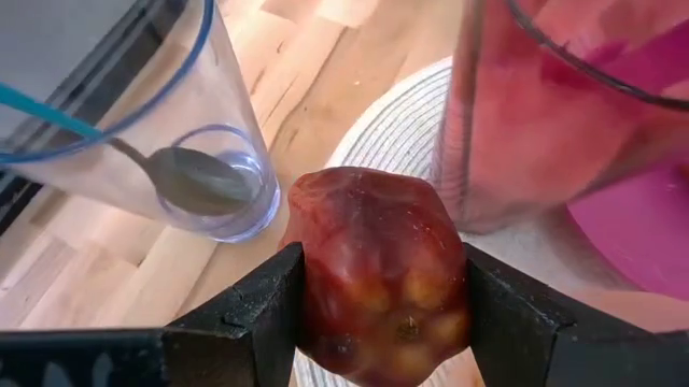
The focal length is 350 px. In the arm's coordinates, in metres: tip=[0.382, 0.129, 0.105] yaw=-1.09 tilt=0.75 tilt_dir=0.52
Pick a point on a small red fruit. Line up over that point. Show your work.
Small red fruit: at (384, 273)
Spot straight below the gripper: (379, 257)
Offset right in the image: about -0.001 m
Offset up in the image: about -0.010 m
Image right, in the arm's axes = (cos(yaw), sin(yaw)) = (cos(-1.09), sin(-1.09)) = (0.462, -0.887)
Image up, in the arm's axes = (-sin(yaw), cos(yaw)) = (0.887, 0.462)
Move = offset right * image right + offset up * image up = -0.001 * (0.462, -0.887) + (-0.010) * (0.887, 0.462) = (-0.009, -0.004) m
Target = tip + move = (0.382, 0.129) + (-0.009, -0.004) = (0.373, 0.125) m
Distance to move = sqrt((-0.009)^2 + (-0.004)^2) = 0.010 m
Lined up already (within 0.02 m)? 0.010 < 0.02, so yes
